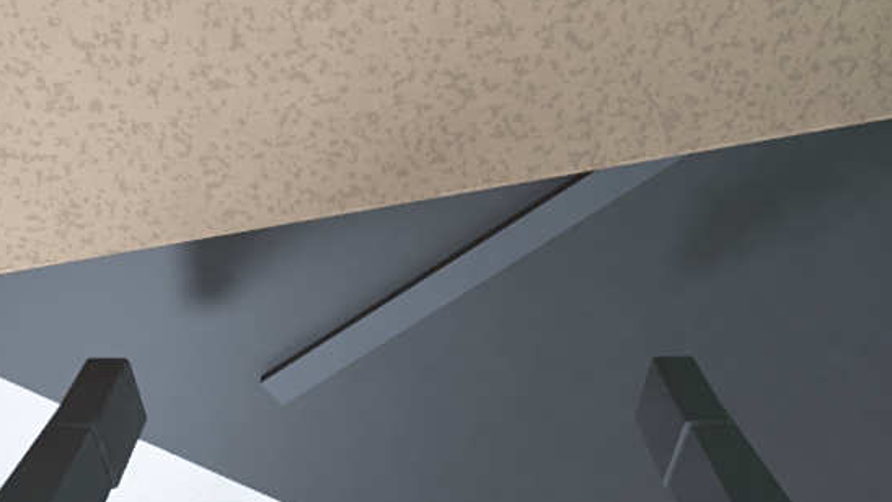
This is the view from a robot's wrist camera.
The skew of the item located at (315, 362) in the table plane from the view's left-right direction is 32 degrees.
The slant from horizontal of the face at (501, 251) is 0 degrees.
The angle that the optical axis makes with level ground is 62 degrees.
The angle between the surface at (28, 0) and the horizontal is 0 degrees.
